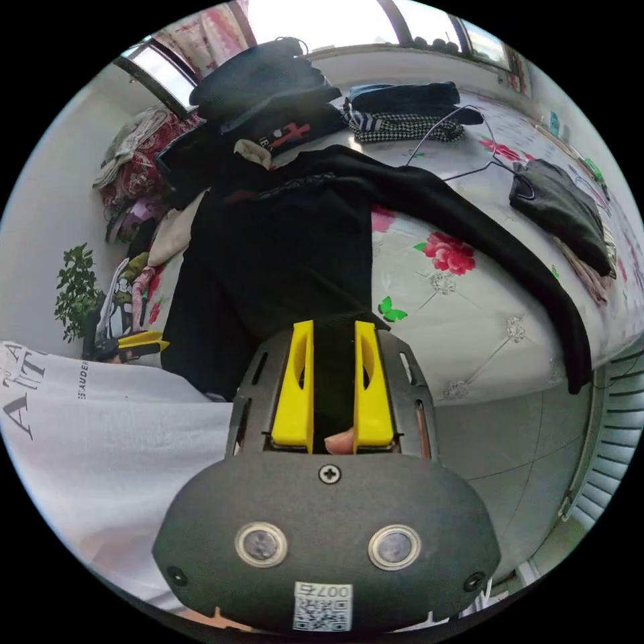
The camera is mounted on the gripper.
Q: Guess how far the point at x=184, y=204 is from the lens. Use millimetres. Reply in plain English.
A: Looking through the camera, the point at x=184, y=204 is about 533 mm away.
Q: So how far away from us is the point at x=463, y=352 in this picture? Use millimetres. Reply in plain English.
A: The camera is separated from the point at x=463, y=352 by 202 mm.
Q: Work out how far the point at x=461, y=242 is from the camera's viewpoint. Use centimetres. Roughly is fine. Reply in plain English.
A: The point at x=461, y=242 appears at a camera distance of 23 cm.
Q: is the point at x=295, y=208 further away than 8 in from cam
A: yes
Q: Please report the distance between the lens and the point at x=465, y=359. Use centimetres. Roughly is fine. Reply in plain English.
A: The camera is separated from the point at x=465, y=359 by 20 cm.
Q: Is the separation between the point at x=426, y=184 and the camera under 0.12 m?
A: no
